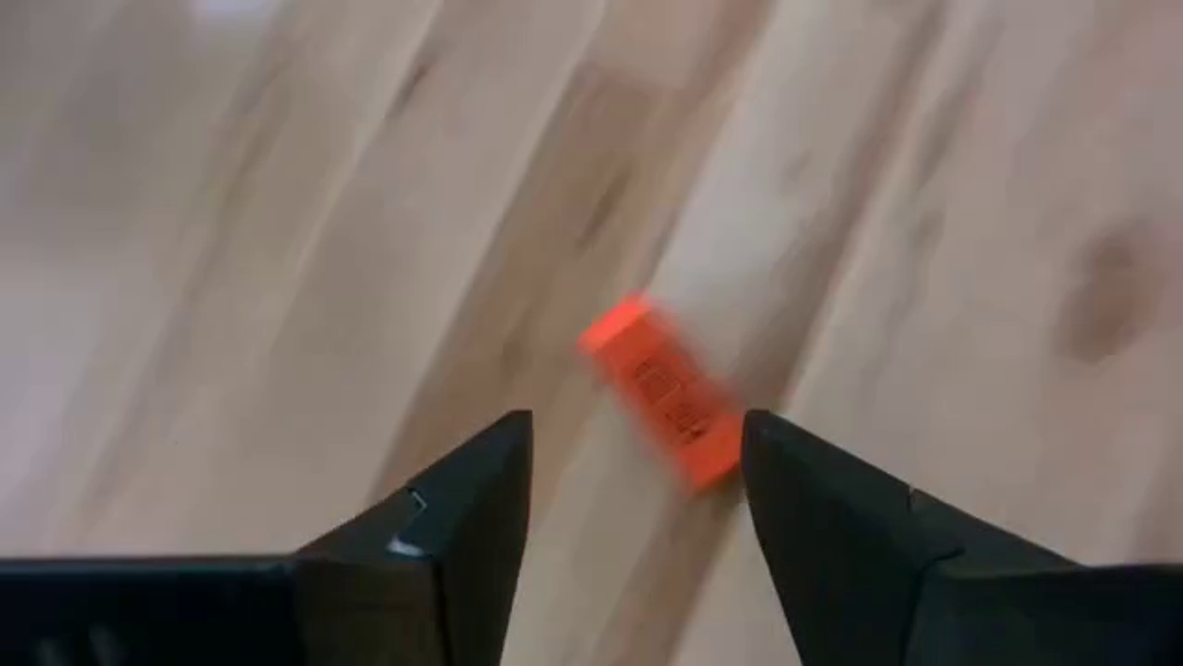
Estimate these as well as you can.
Q: Does the orange eraser surpass 3cm in width? Write 1 for yes and 0 for no.
A: 0
Q: Please estimate the real-world length of the orange eraser, taking its longest visible dimension.
A: about 4.9cm
